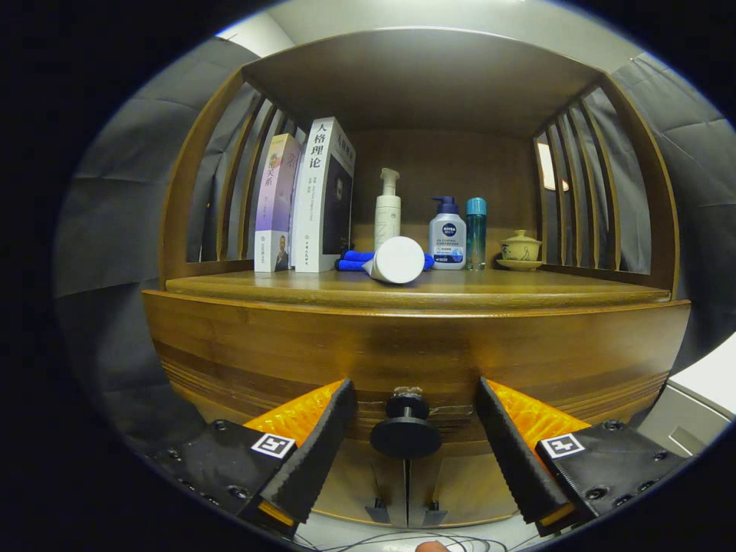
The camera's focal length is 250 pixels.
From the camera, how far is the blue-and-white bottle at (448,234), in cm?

About 38.1 centimeters.

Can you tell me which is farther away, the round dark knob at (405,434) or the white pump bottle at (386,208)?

The white pump bottle.

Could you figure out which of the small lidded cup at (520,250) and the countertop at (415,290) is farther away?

The small lidded cup.

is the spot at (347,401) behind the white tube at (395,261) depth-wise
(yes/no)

No.

